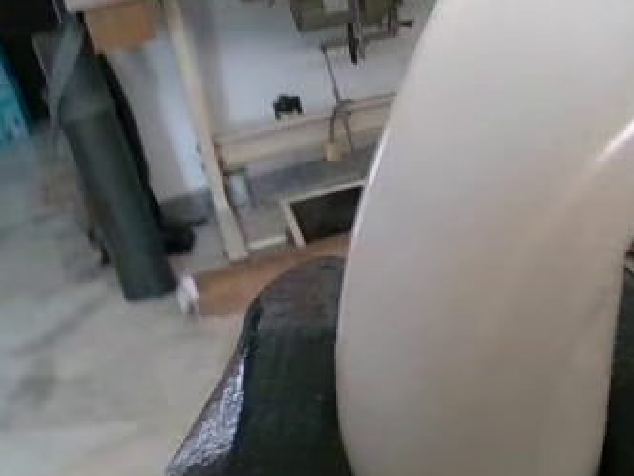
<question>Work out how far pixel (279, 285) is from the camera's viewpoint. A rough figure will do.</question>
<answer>Its depth is about 8 cm.</answer>
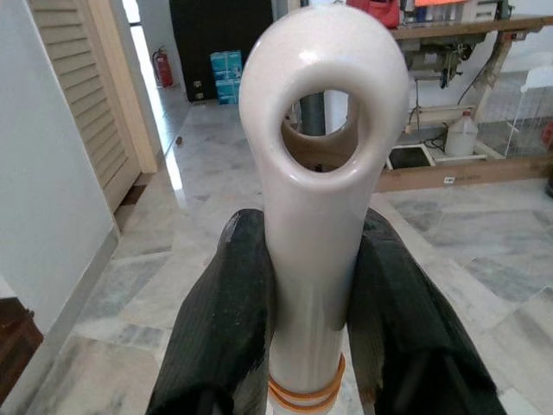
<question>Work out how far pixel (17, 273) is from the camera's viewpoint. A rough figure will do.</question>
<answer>Its depth is about 88 cm.</answer>
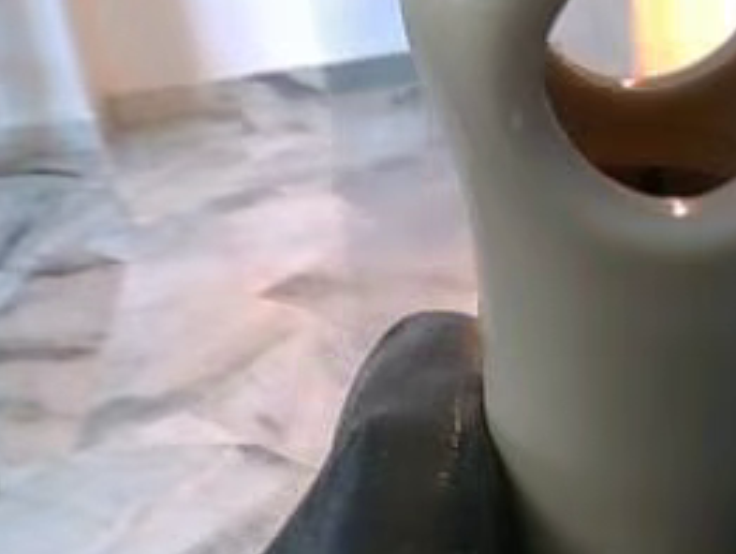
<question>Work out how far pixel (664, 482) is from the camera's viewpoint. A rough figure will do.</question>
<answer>Its depth is about 7 cm.</answer>
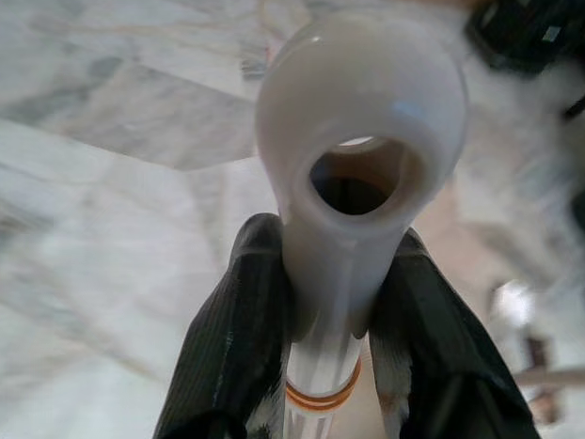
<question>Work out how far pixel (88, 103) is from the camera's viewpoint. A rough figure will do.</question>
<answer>Its depth is about 92 cm.</answer>
